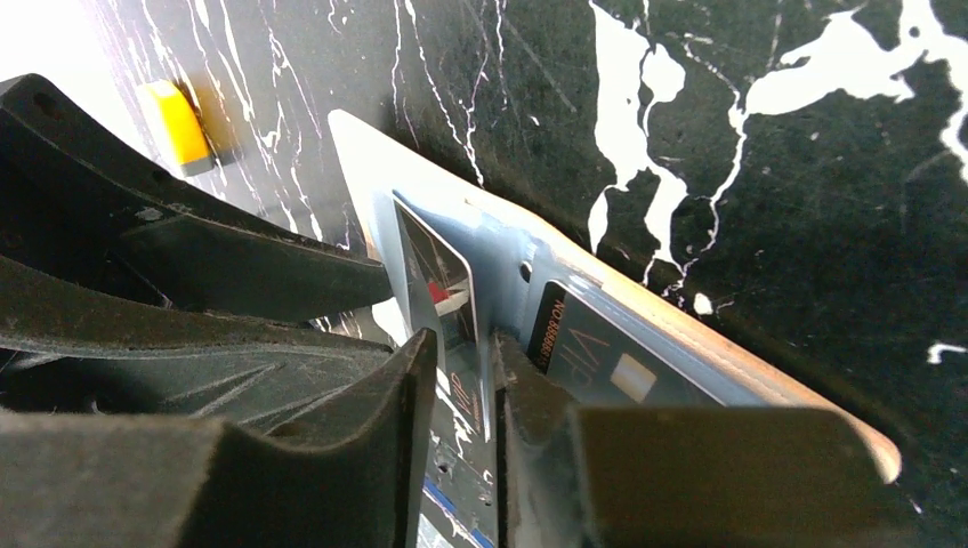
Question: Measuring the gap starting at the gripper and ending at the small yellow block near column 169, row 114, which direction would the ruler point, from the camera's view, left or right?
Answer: left

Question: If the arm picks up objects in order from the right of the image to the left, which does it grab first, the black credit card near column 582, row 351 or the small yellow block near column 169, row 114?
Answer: the black credit card

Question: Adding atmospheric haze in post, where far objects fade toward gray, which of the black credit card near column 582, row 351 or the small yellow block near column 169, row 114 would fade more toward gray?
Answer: the small yellow block

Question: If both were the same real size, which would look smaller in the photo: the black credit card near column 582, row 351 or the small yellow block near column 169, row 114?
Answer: the small yellow block

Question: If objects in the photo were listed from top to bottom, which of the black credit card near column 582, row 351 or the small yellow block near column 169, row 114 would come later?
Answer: the black credit card

